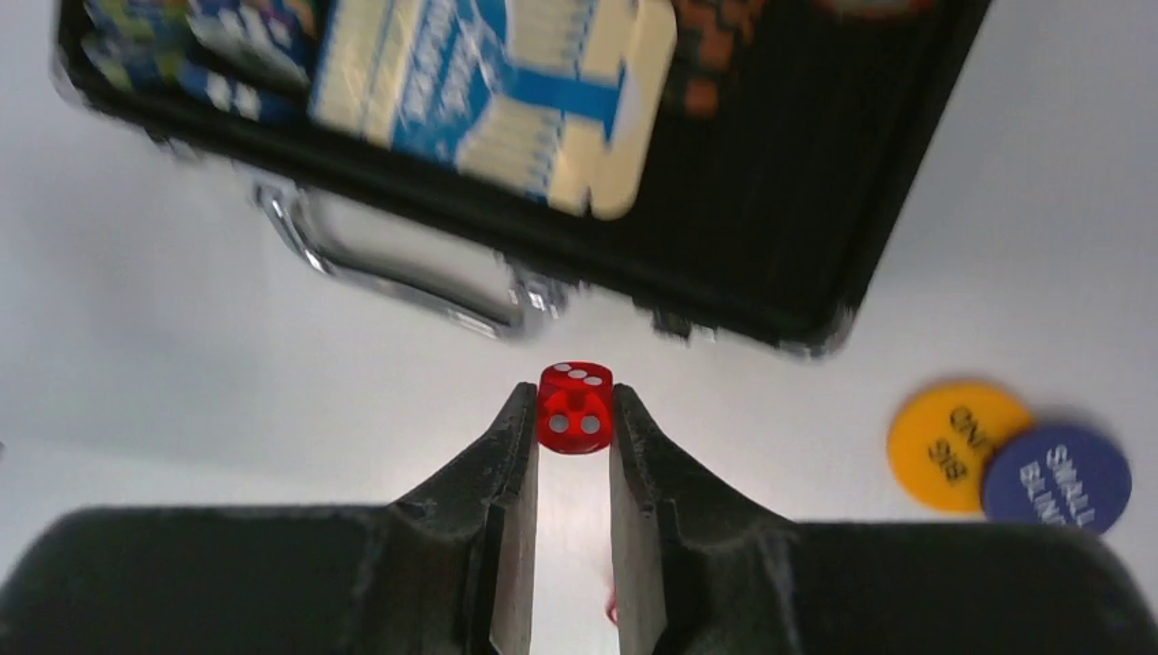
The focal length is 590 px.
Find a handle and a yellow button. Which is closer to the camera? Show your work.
Handle: at (516, 321), depth ≈ 22.8 cm
Yellow button: at (955, 423), depth ≈ 20.2 cm
Compare the depths: 20.2 < 22.8
Closer: yellow button
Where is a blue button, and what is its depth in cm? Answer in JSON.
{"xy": [1058, 483], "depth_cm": 19.5}
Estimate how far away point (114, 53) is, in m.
0.201
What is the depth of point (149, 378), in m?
0.264
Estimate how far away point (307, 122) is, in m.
0.203
